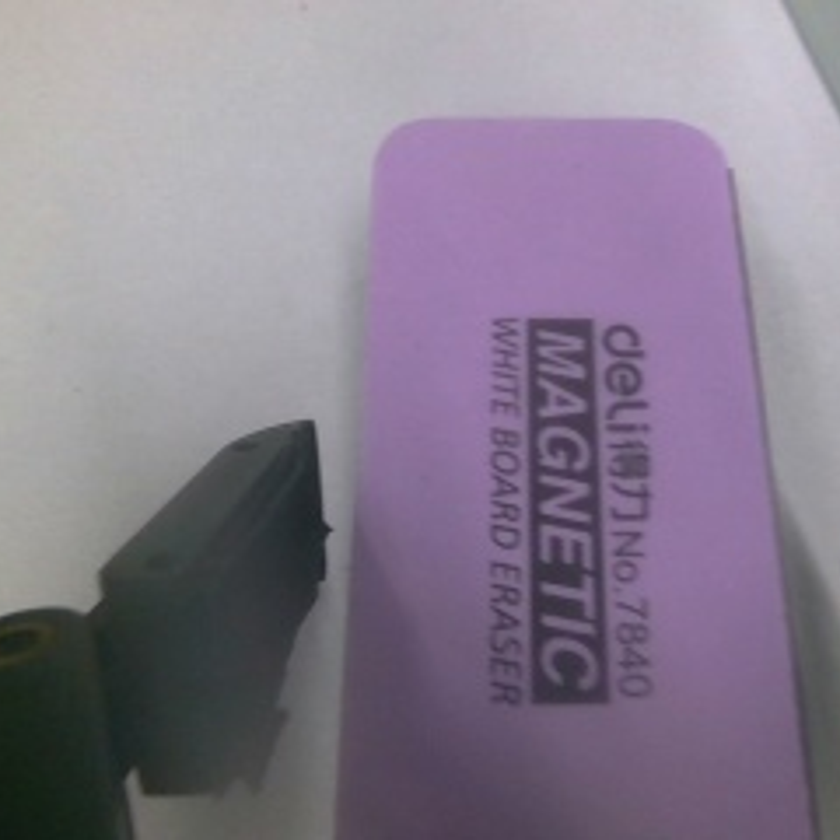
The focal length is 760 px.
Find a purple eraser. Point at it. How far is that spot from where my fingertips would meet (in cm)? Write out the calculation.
Where the fingertips would meet: pixel (577, 463), depth ≈ 11.2 cm
Purple eraser: pixel (572, 684), depth ≈ 7.3 cm
Forward = object depth − fingertip depth = 7.3 − 11.2 = -3.9 cm
Right of the fingertips ≈ -0.3 cm
Down from the fingertips ≈ 1.9 cm
Total distance = √(forward² + right² + down²) = √((-3.9)² + (-0.3)² + 1.9²) = 4.3 cm
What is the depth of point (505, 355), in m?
0.086
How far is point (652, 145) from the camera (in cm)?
9.4
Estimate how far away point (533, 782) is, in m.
0.071
